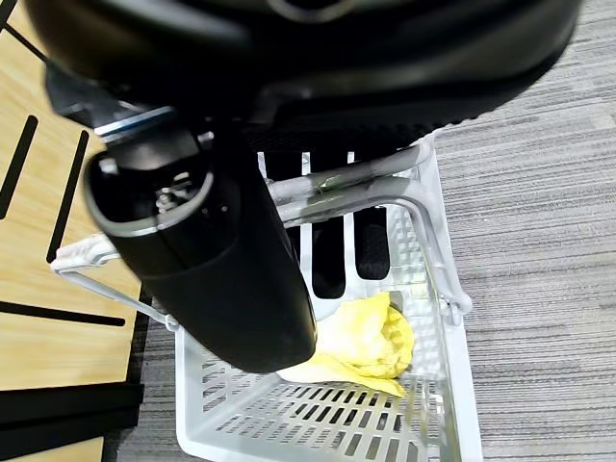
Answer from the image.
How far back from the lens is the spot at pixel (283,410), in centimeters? 33.6
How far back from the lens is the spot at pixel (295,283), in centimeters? 7.9
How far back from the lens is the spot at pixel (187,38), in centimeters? 4.1
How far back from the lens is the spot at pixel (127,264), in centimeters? 6.1
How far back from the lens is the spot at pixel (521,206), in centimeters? 60.7
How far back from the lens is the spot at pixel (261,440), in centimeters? 28.4
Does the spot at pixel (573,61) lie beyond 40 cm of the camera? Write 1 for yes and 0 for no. 1
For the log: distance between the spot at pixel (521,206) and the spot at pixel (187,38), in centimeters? 73.2
